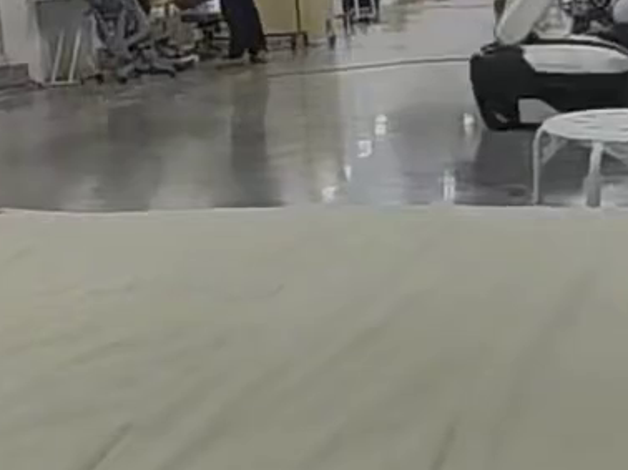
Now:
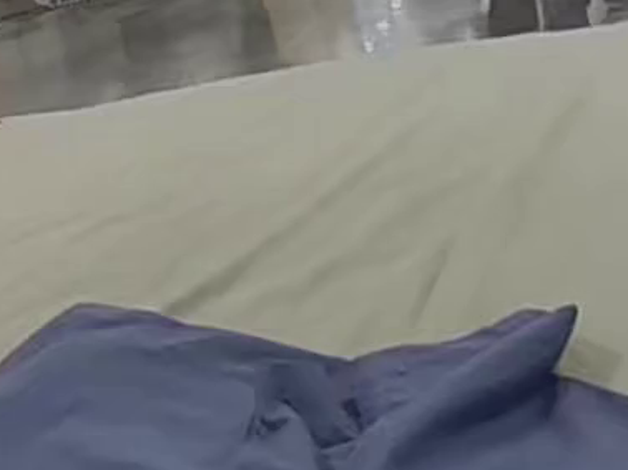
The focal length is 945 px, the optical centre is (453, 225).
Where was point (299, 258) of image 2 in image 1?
[307, 418]
